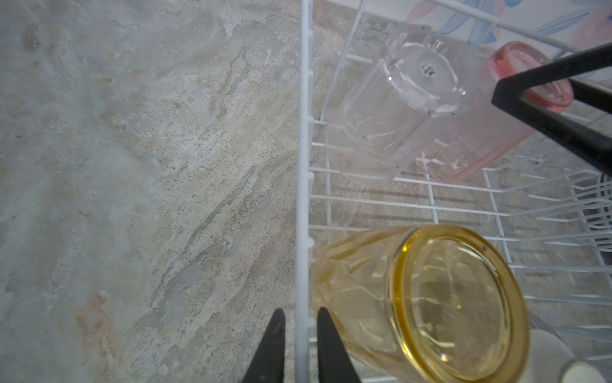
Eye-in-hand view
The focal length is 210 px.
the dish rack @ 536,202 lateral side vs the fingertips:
right
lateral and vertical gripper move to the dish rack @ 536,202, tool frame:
right: 320mm; down: 48mm
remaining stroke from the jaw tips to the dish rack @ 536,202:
188mm
